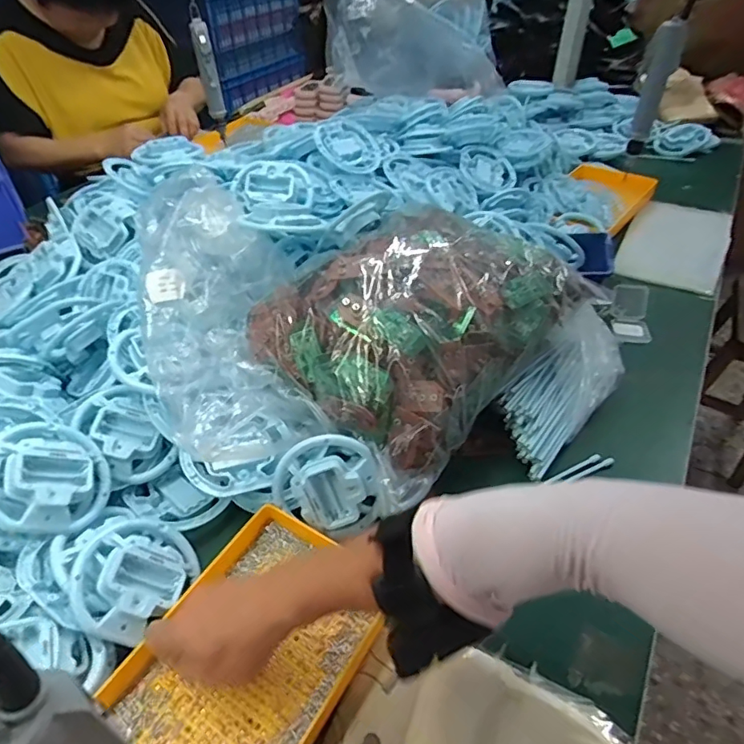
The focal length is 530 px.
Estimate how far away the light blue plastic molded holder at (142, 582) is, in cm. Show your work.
Edge pixels: (172, 528), (82, 629)
Physical span parallel to the image plane ≈ 11.5 cm
Span in the image = √((172 − 82)² + (629 − 528)²) = 135 px
Depth = focal length × physical span / span in the image = 530 × 11.5 / 135 = 45.1 cm
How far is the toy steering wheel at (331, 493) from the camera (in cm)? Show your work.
Edge pixels: (271, 487), (378, 487)
Physical span parallel to the image plane ≈ 10.0 cm
Span in the image = 378 − 271 = 107 px
Depth = focal length × physical span / span in the image = 530 × 10.0 / 107 = 49.5 cm
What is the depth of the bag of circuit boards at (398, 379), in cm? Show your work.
Edge pixels: (334, 425), (552, 252)
Physical span parallel to the image plane ≈ 30.6 cm
Span in the image = √((552 − 334)² + (425 − 252)²) = 278 px
Depth = focal length × physical span / span in the image = 530 × 30.6 / 278 = 58.3 cm
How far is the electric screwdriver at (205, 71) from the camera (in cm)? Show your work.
Edge pixels: (191, 0), (225, 143)
Physical span parallel to the image plane ≈ 29.2 cm
Span in the image = √((225 − 191)² + (143 − 0)²) = 147 px
Depth = focal length × physical span / span in the image = 530 × 29.2 / 147 = 105.3 cm
